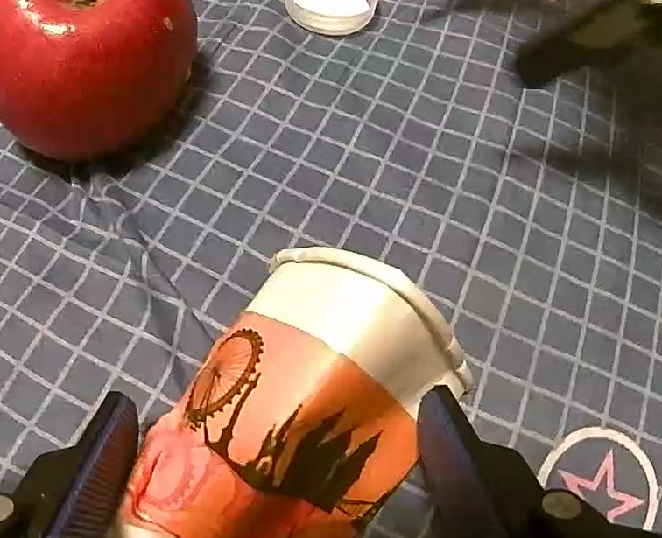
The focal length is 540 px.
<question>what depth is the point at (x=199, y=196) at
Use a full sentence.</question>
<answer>As far as I can tell, the point at (x=199, y=196) is 15.8 centimetres from the camera.</answer>
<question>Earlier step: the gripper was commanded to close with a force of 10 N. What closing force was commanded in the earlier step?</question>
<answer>The commanded closing force was 10 N.</answer>
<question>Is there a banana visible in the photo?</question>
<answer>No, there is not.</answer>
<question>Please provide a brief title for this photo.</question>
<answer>Gripper at a Tabletop</answer>
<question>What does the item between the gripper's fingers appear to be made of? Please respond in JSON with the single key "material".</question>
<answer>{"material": "paper"}</answer>
